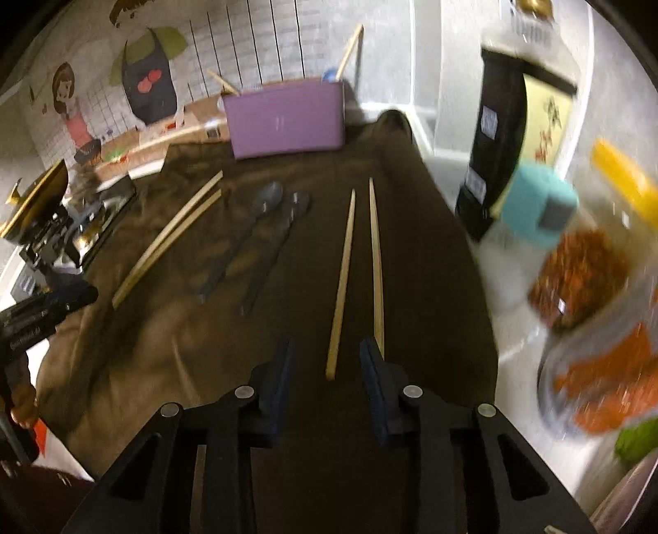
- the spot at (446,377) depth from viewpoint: 13.0 centimeters
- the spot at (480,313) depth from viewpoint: 13.8 centimeters
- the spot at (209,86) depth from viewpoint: 35.1 centimeters
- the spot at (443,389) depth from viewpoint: 12.6 centimeters
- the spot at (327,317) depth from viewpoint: 18.8 centimeters
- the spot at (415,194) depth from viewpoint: 21.6 centimeters
